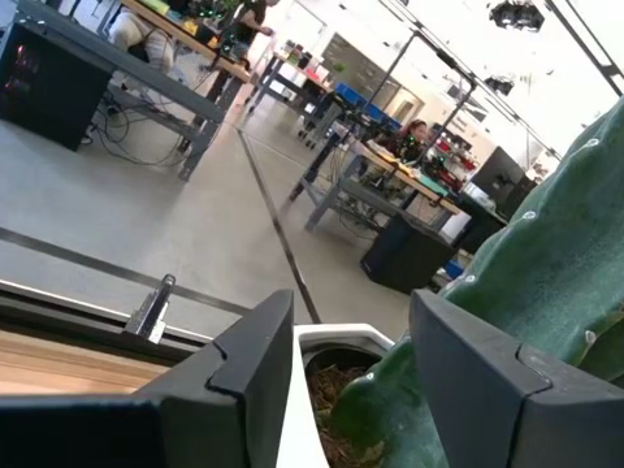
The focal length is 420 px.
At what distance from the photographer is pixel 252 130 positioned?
15.508ft

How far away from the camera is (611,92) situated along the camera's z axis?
404.9cm

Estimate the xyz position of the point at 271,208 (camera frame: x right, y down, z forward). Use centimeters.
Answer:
(-33.0, -20.5, 342.5)

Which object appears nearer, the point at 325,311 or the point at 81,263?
the point at 81,263

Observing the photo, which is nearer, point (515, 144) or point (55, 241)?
point (55, 241)

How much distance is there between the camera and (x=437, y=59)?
13.268ft

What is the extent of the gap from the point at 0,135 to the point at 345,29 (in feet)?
9.954

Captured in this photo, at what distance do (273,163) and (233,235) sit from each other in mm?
2036

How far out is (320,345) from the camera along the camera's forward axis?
0.720 feet

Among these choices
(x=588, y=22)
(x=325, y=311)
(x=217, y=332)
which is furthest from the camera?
(x=588, y=22)

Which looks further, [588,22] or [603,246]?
[588,22]

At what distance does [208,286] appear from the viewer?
6.763 feet

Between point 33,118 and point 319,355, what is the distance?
2.513 meters

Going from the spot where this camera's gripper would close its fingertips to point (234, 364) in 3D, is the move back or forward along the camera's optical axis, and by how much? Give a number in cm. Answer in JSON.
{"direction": "back", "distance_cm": 4.3}

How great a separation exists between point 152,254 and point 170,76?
1.290 m

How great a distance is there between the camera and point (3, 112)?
6.945ft

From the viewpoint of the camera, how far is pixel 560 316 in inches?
5.62

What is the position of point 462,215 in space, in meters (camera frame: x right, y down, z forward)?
(1.316, -0.165, 3.661)

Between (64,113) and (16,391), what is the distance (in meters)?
2.374

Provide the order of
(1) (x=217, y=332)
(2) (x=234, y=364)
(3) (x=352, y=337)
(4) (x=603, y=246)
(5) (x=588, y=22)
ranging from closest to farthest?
(2) (x=234, y=364), (4) (x=603, y=246), (3) (x=352, y=337), (1) (x=217, y=332), (5) (x=588, y=22)

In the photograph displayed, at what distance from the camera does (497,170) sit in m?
3.874

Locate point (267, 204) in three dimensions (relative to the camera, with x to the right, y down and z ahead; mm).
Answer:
(-361, -236, 3416)

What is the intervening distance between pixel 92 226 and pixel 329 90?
274.8 centimetres

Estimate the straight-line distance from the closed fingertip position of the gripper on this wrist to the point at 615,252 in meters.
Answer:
0.096

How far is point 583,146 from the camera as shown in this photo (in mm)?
144

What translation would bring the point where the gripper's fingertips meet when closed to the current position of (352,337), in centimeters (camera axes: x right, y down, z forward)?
(1.1, 3.8, 12.7)

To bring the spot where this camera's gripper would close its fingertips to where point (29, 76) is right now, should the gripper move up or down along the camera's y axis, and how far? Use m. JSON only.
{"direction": "up", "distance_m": 0.789}
